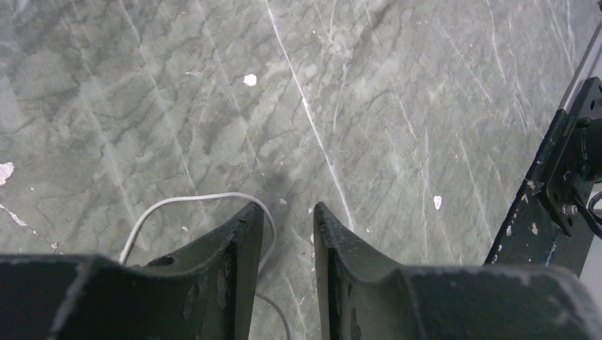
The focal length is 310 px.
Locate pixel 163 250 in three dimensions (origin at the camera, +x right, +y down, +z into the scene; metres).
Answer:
(-0.063, 0.036, 0.140)

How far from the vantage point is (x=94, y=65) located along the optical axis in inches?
5.22

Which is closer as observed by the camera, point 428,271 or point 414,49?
point 428,271

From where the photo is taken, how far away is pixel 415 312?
0.102ft

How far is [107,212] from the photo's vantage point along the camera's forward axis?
0.428ft

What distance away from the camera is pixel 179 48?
5.90 inches

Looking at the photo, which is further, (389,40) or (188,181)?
(389,40)

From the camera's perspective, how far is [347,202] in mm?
189

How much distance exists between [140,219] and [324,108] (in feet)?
0.382

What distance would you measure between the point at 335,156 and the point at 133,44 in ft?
0.393

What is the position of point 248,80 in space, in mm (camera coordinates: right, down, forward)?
(-28, -50, 165)

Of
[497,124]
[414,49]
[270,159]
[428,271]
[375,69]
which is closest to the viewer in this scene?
[428,271]

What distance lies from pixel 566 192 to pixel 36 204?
1.359 ft

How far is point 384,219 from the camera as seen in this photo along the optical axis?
0.660ft

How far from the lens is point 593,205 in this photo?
0.315 metres

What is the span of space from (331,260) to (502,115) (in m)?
0.274

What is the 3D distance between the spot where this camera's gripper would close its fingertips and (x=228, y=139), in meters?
0.047

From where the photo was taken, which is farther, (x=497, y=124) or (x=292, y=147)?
(x=497, y=124)

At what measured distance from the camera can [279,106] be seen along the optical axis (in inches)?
6.79

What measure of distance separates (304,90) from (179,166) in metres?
0.083

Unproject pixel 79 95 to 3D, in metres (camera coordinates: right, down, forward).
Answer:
(-0.094, -0.033, 0.129)

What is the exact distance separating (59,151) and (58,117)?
1.4 centimetres

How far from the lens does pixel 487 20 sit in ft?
0.915

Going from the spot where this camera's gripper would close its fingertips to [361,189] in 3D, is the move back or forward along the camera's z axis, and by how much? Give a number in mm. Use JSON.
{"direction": "forward", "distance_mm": 45}

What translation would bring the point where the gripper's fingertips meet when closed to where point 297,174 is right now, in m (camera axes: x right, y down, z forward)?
(0.005, -0.016, 0.025)

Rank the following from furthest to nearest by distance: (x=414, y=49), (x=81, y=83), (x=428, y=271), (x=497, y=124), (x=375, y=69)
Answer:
(x=497, y=124), (x=414, y=49), (x=375, y=69), (x=81, y=83), (x=428, y=271)

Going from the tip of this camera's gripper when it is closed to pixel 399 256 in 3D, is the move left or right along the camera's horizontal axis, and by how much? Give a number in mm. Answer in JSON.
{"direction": "right", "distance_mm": 72}
